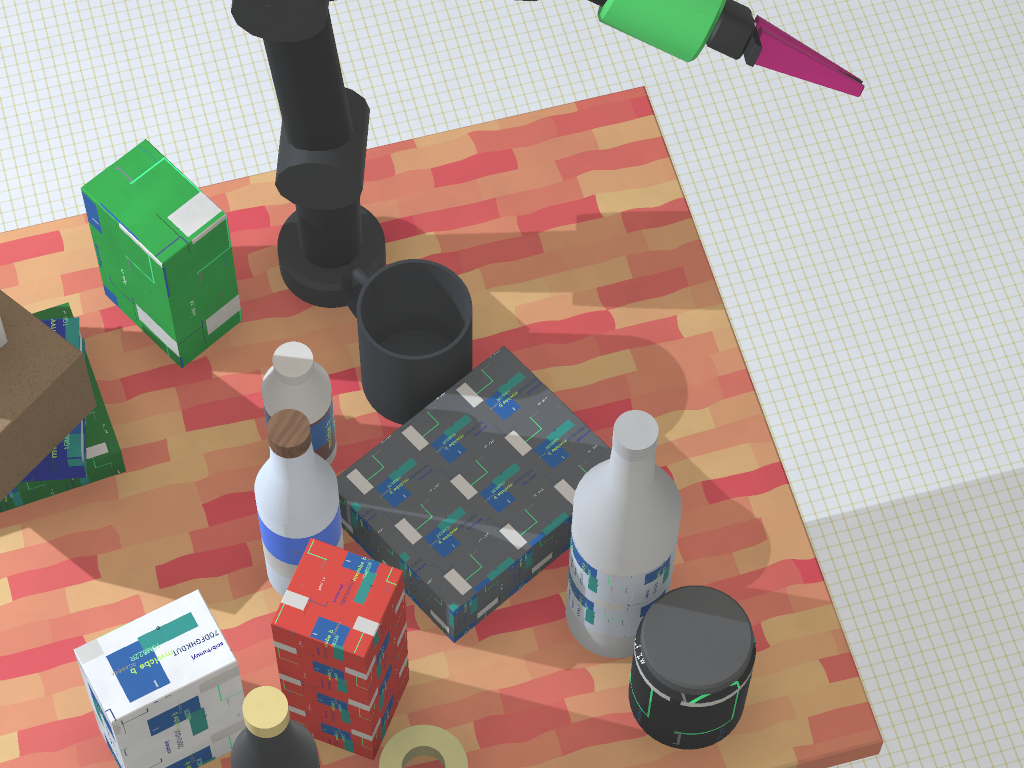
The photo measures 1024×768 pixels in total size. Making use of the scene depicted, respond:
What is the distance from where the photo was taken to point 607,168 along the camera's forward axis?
90.60 inches

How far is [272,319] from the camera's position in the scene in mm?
2229

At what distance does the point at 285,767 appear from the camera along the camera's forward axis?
187.6cm

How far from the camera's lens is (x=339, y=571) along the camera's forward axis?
75.20 inches

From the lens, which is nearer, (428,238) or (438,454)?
(438,454)

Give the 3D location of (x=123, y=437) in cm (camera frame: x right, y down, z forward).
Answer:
(-30.4, 4.2, 217.8)

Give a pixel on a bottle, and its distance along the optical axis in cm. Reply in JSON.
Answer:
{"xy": [294, 497], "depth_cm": 197.3}

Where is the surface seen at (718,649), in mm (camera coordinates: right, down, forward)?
(146, 188, 1972)

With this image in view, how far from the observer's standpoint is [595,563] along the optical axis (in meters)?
1.961

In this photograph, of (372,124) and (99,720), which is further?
(372,124)

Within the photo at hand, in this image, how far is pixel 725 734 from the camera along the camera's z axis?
2.054m

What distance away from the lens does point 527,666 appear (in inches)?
82.31

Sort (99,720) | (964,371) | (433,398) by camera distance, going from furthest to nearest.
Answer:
(964,371), (433,398), (99,720)

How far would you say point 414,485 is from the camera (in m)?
2.094

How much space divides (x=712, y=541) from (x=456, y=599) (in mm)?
219

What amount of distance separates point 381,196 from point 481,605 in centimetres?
38.8

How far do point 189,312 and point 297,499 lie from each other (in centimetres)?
24.3

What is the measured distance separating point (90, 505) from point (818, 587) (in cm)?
56.3
